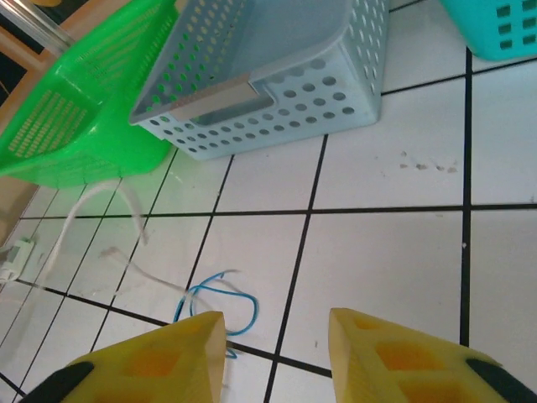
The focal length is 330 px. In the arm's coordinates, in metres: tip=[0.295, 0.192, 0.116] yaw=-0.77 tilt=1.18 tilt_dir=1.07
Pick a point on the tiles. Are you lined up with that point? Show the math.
Tiles: at (260, 250)
Where the gripper would land if lowered vertically: (390, 379)
Error right in the picture ~ -0.076 m
Error up in the picture ~ 0.094 m
Picture right, in the arm's axes = (cos(yaw), sin(yaw)) = (cos(-0.77), sin(-0.77)) = (0.718, -0.696)
Picture up, in the arm's axes = (-sin(yaw), cos(yaw)) = (0.696, 0.718)
Move = error right * picture right + error up * picture up = -0.076 * (0.718, -0.696) + 0.094 * (0.696, 0.718) = (0.011, 0.120) m
New position = tip + move = (0.295, 0.192) + (0.011, 0.120) = (0.306, 0.312) m
Distance to move = sqrt(0.011**2 + 0.120**2) = 0.121 m
Lined up (within 0.02 m)? 0.121 >= 0.02, so no
